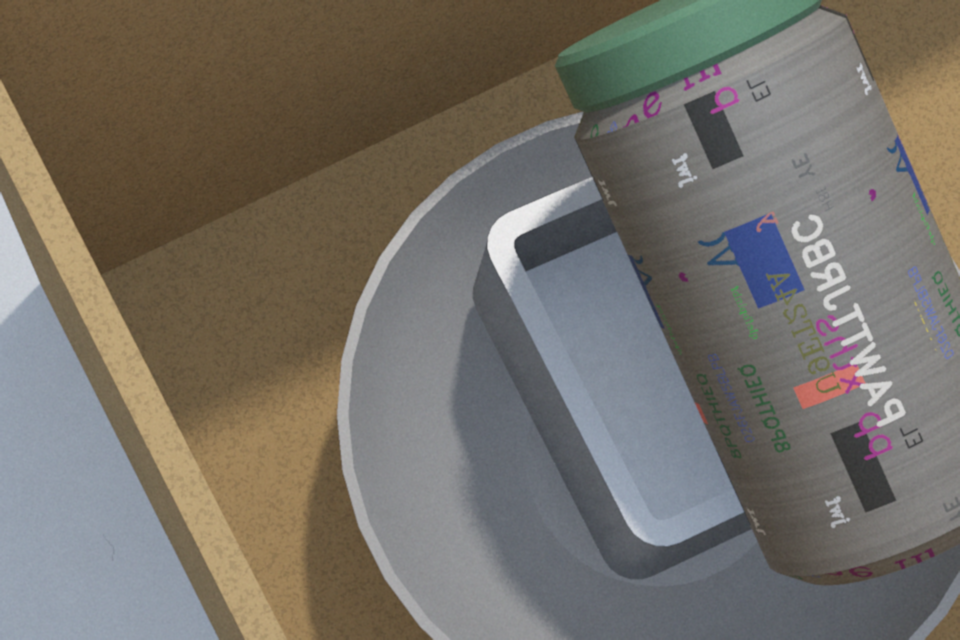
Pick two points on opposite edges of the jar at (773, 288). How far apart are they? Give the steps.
Actual size ≈ 7.1 cm
Edge pixels: (664, 336), (934, 219)
Size in the image = √((934 − 664)² + (336 − 219)²) = 294 px
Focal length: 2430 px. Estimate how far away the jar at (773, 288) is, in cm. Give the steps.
Distance = focal length × actual size / size in the image = 2430 × 7.1 / 294 = 58.7 cm
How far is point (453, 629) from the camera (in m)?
0.655
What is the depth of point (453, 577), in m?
0.678
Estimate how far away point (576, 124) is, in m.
0.692
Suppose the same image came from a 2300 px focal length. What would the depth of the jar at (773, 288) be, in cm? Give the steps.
Distance = focal length × actual size / size in the image = 2300 × 7.1 / 294 = 55.5 cm
